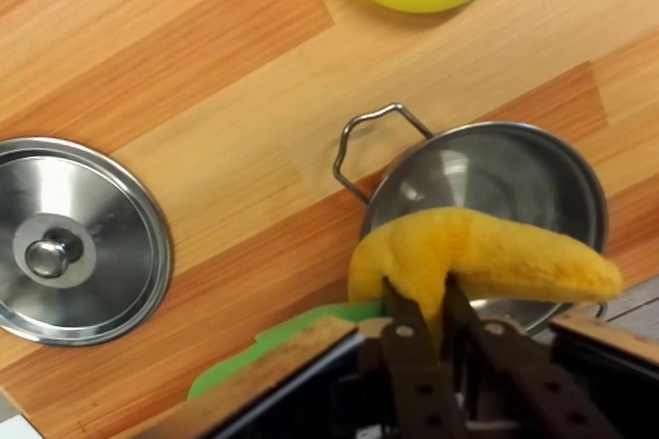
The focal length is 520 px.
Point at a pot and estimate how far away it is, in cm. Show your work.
Position in the image: (515, 169)
Edge pixels: (333, 167), (599, 184)
Size in pixels = sqrt((599 - 333)**2 + (184 - 167)**2) = 267 px
True size ~ 10.6 cm
Distance = focal length * true size / size in pixels = 520 * 10.6 / 267 = 20.6 cm
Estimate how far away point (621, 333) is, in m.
0.12
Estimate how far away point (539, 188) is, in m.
0.22
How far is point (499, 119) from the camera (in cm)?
21.9
